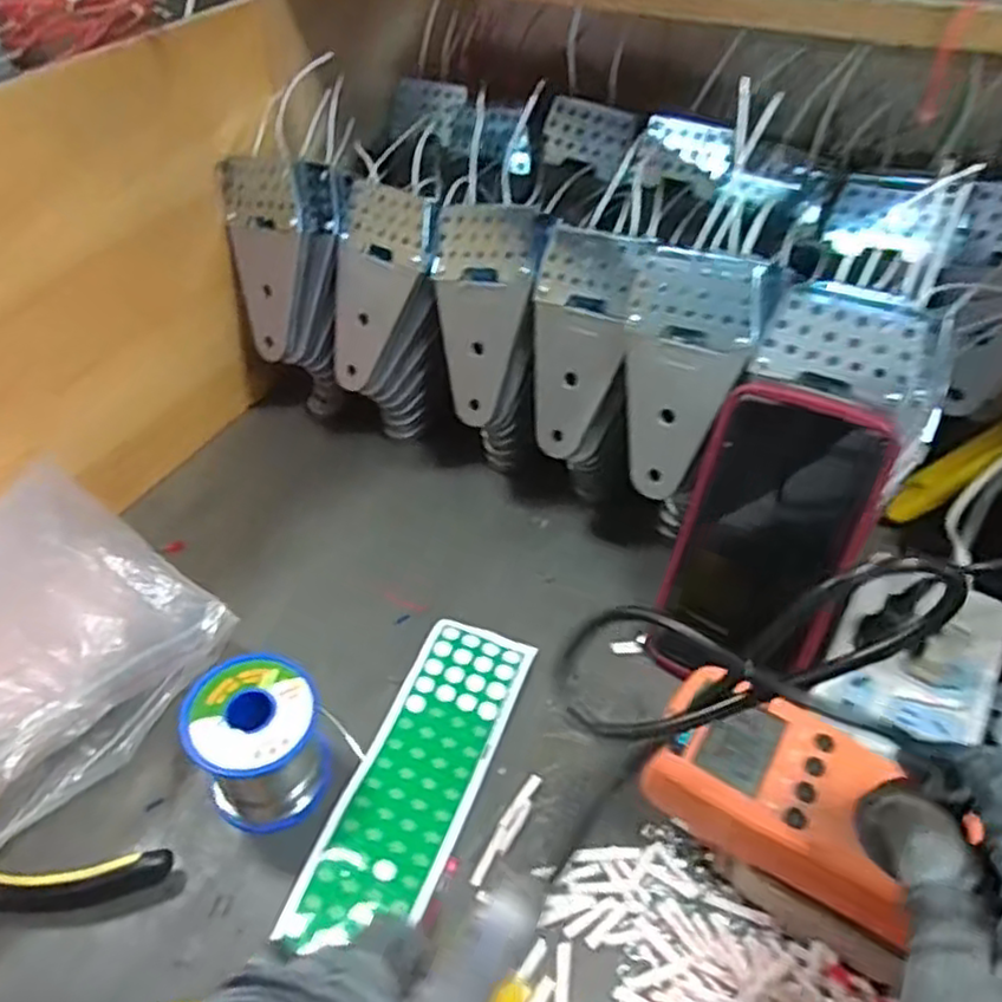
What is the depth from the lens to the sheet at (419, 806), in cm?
41.8
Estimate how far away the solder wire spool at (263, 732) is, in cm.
40.5
